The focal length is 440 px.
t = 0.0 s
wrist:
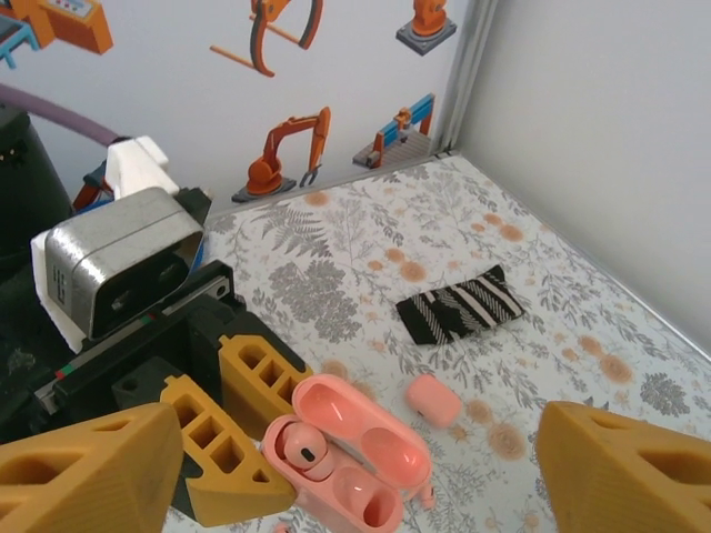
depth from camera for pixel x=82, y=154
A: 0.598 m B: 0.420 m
A
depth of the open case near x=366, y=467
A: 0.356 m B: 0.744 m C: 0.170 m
C
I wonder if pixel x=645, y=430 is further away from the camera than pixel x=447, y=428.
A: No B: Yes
A
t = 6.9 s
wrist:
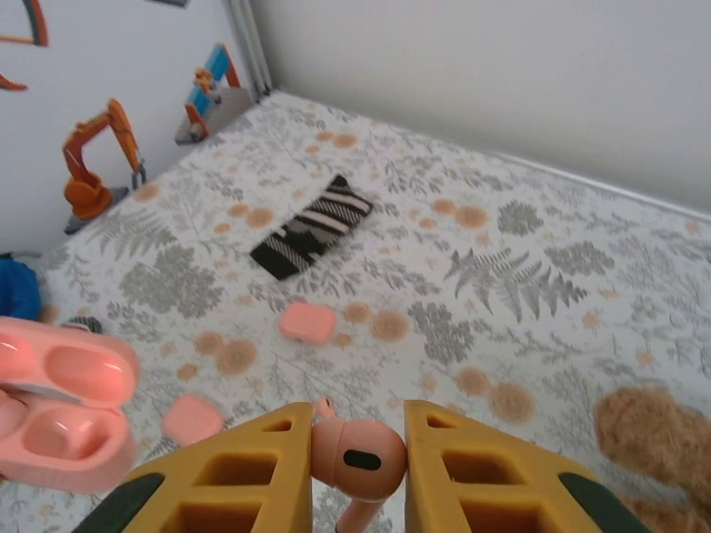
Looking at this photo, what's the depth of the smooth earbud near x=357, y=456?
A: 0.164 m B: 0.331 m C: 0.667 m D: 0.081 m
D
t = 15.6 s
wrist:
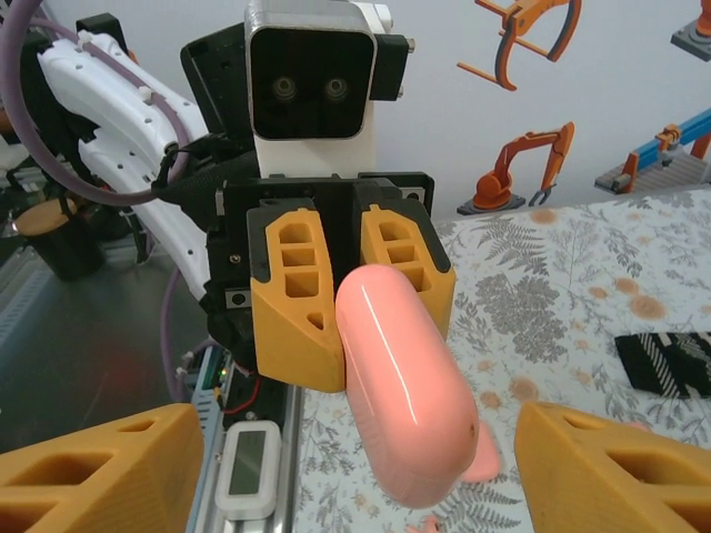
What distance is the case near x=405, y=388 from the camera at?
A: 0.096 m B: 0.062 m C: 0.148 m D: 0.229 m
A
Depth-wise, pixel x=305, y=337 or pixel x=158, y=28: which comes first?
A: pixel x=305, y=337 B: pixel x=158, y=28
A
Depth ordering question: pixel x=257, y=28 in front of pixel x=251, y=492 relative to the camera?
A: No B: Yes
B
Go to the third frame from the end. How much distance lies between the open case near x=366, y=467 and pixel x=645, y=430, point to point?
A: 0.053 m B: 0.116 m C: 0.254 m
B
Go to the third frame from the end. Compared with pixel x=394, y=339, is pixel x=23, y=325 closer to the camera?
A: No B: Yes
B
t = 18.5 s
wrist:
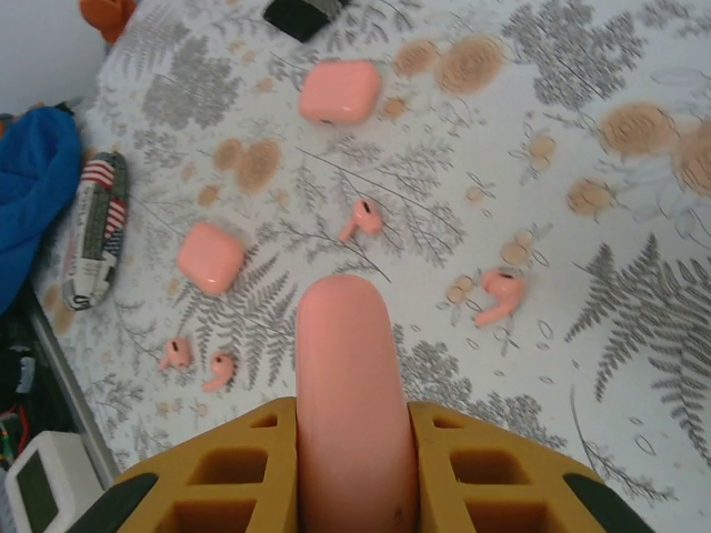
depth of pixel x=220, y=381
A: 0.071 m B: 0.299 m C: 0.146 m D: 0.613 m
B
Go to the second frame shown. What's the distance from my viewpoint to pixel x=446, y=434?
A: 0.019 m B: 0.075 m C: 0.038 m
B
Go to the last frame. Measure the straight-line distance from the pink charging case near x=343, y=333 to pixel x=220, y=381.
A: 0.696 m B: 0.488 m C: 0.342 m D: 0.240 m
D
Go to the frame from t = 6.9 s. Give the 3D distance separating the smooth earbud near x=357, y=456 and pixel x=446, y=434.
0.018 m
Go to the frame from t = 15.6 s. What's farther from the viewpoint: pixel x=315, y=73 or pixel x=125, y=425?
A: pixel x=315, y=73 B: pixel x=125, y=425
A
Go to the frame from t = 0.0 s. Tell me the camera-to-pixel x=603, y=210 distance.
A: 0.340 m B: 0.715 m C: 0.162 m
B
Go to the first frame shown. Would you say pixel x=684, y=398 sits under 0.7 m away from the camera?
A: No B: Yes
B
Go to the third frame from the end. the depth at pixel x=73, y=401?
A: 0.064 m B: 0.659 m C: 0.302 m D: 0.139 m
D
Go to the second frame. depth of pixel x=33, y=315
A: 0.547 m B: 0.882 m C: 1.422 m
A
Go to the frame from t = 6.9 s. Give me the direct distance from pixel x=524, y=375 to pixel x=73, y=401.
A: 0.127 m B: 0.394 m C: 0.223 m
B
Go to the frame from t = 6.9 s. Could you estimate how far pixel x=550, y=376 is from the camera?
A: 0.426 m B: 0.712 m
A
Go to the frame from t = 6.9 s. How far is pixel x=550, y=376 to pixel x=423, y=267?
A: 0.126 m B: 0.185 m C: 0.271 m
B
